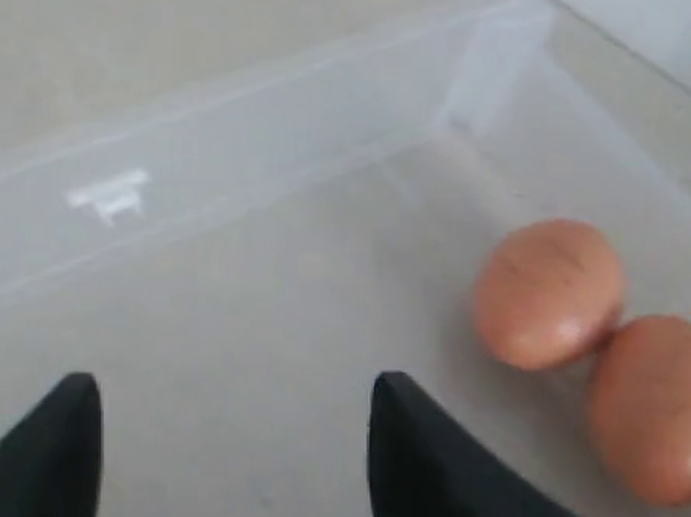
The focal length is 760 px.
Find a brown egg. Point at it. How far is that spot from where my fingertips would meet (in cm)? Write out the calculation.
Where the fingertips would meet: pixel (242, 426), depth ~ 12.0 cm
Brown egg: pixel (663, 396), depth ~ 22.5 cm
Forward = object depth - fingertip depth = 22.5 - 12.0 = 10.5 cm
Right of the fingertips ~ 12.2 cm
Down from the fingertips ~ 1.9 cm
Distance = sqrt(forward**2 + right**2 + down**2) = sqrt(10.5**2 + 12.2**2 + 1.9**2) = 16.2 cm
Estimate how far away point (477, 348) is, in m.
0.283
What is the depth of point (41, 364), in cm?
26.6
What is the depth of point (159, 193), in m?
0.283
